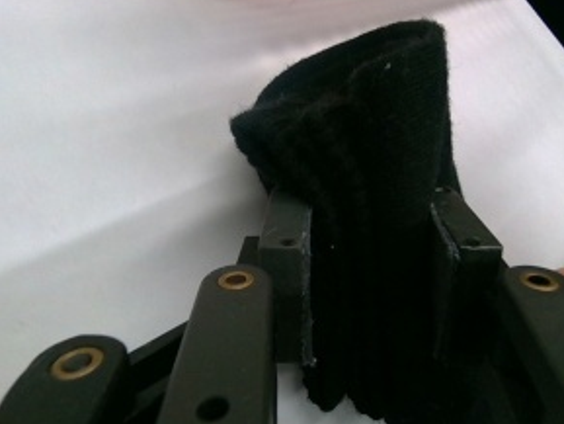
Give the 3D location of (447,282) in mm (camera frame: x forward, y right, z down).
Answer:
(76, 31, 13)

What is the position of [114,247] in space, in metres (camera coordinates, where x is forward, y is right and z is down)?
(0.106, -0.040, 0.008)

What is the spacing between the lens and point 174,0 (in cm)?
14.7

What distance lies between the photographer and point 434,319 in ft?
0.276

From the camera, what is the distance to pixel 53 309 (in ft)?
0.312

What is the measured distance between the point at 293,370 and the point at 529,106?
9.47 inches

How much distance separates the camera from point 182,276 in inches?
4.36

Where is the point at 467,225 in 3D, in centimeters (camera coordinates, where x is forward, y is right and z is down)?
(8.0, 3.6, 0.3)

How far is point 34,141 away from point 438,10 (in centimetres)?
23.1

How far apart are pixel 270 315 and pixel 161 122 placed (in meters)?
0.081

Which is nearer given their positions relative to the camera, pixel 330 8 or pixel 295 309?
pixel 295 309

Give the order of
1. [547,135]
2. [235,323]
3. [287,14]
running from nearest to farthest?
1. [235,323]
2. [287,14]
3. [547,135]

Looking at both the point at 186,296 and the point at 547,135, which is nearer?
the point at 186,296

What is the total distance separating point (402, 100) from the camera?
3.15 inches

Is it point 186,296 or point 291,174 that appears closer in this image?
point 291,174

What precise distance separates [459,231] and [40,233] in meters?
0.091

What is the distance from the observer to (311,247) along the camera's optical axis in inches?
3.57

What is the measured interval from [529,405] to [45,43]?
13.8 centimetres

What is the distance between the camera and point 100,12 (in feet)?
0.430

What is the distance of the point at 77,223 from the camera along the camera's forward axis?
0.342 feet

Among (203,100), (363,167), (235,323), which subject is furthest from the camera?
(203,100)

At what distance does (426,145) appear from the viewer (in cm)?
8.4

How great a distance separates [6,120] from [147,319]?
0.191ft
